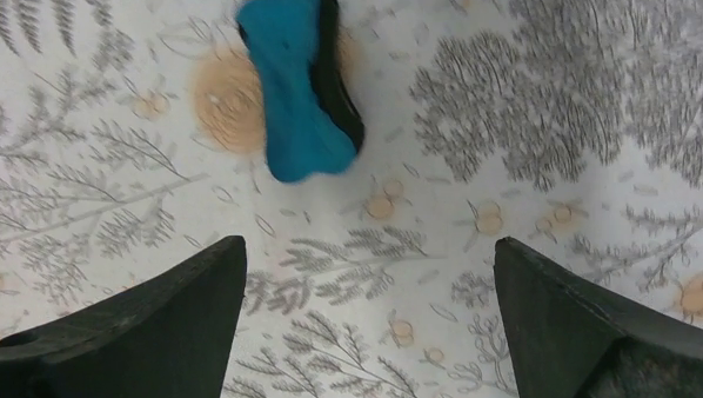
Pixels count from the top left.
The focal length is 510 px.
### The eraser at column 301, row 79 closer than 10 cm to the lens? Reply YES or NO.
NO

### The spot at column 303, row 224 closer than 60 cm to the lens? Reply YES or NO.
YES

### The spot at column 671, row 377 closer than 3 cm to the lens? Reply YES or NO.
NO

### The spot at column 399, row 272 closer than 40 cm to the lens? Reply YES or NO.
YES

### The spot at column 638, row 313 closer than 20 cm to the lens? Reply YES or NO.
YES

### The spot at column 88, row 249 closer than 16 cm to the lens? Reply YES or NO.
NO

